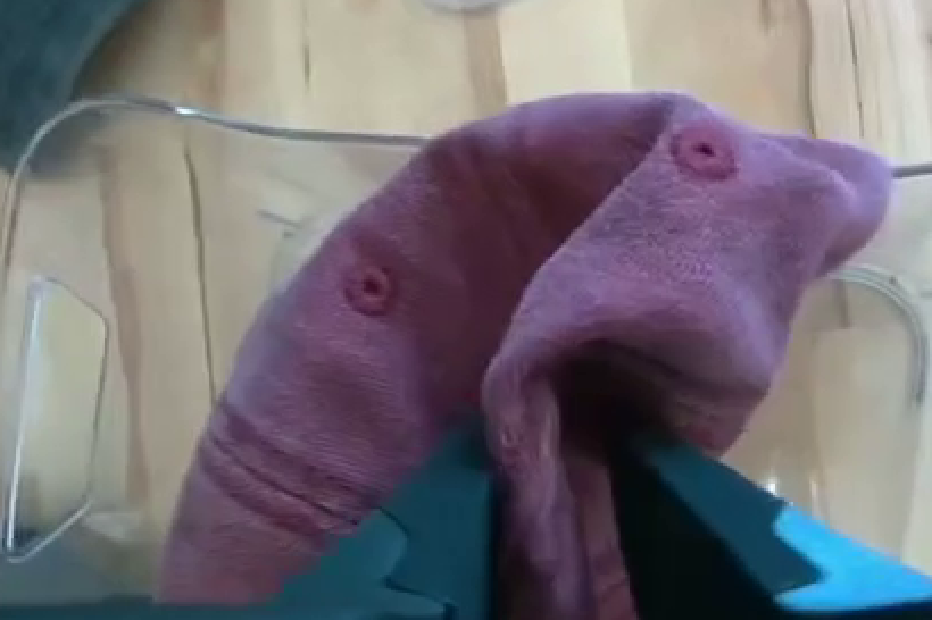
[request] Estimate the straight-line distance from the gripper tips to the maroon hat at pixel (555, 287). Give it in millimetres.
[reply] 27 millimetres.
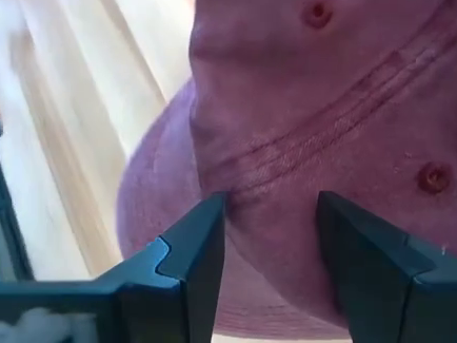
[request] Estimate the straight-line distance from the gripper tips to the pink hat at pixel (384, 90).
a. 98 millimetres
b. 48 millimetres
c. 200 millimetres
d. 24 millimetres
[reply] b
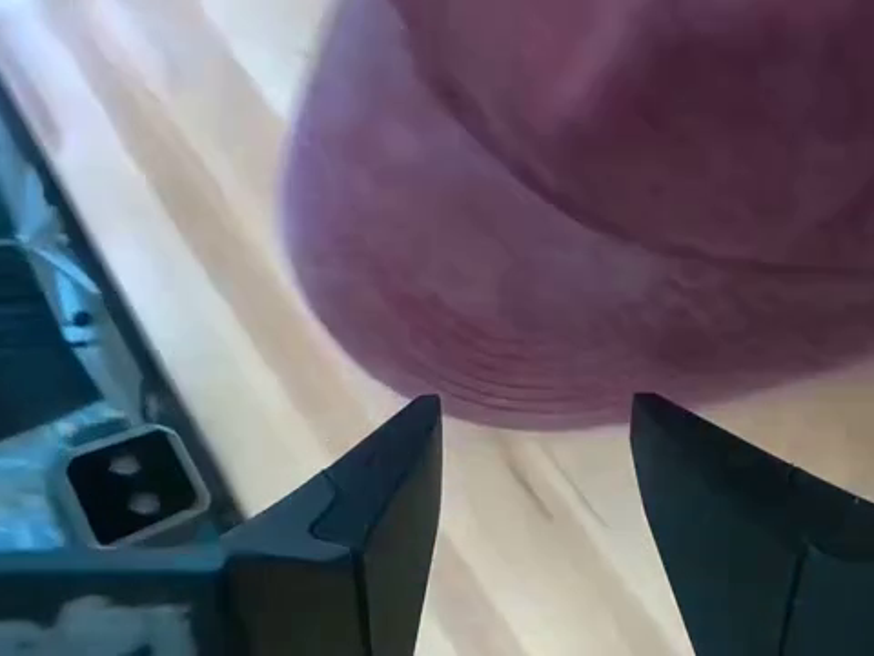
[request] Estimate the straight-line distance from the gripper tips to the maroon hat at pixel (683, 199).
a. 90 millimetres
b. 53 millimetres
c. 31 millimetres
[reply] b
